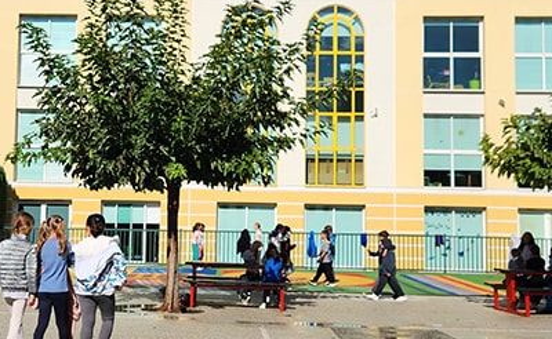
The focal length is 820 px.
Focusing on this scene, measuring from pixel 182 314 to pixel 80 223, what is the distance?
18106 millimetres

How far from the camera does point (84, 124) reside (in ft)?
46.7

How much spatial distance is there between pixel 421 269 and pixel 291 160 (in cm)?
643

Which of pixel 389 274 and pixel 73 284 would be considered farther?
pixel 389 274

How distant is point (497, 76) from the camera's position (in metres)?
33.4

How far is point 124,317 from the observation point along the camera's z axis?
13684 millimetres

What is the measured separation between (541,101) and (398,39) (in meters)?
6.06

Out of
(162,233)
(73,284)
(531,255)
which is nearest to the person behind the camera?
(73,284)

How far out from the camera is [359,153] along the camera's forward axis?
109ft

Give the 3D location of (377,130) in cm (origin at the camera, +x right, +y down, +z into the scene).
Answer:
(397, -156, 3326)

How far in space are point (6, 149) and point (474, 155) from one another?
60.5 ft

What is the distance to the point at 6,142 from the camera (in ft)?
105

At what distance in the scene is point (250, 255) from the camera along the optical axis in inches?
727

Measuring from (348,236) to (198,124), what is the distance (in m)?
18.1

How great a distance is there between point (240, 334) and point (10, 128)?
901 inches

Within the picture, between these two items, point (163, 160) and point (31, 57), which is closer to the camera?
point (163, 160)

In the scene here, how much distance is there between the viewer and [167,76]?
571 inches

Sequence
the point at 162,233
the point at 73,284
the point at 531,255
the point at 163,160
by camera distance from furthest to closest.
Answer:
the point at 162,233 → the point at 531,255 → the point at 163,160 → the point at 73,284

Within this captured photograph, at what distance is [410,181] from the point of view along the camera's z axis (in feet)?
108

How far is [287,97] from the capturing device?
15.2 metres

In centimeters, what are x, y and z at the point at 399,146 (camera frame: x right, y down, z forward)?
(479, -90, 3301)

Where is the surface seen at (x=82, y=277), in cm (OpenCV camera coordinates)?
(-204, 114, 851)

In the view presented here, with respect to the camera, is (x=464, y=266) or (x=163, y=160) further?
(x=464, y=266)
